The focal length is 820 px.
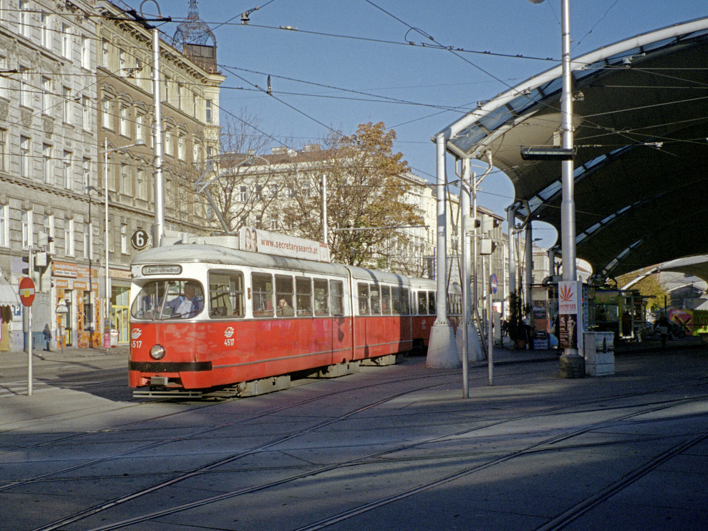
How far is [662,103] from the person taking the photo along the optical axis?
2743 centimetres

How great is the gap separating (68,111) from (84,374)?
2240 cm

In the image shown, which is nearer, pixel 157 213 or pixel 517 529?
pixel 517 529

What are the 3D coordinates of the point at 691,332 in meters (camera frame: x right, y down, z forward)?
(23.99, 4.79, 58.41)

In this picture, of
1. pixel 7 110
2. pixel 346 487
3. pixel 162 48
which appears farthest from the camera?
pixel 162 48

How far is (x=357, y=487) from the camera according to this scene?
296 inches

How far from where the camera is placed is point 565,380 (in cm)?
1852

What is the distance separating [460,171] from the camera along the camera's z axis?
26821mm

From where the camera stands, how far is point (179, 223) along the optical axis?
4610 centimetres

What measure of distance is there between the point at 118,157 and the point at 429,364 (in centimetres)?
2913

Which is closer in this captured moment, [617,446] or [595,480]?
[595,480]

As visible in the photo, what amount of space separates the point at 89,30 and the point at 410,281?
25029 millimetres

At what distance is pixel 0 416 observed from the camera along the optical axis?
13.5 m

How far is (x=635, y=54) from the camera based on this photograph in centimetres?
2298

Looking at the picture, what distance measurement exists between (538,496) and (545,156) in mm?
11735

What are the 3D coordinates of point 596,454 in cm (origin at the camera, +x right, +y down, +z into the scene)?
(264, 206, 897)

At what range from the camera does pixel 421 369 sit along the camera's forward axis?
22879mm

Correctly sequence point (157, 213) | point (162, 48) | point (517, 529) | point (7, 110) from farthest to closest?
point (162, 48) → point (7, 110) → point (157, 213) → point (517, 529)

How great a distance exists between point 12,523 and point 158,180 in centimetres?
1723

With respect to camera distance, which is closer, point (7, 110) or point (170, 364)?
point (170, 364)

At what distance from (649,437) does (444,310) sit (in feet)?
43.7

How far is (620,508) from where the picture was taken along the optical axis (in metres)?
6.56

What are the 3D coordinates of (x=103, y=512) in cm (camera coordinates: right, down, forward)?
(-204, 201, 673)
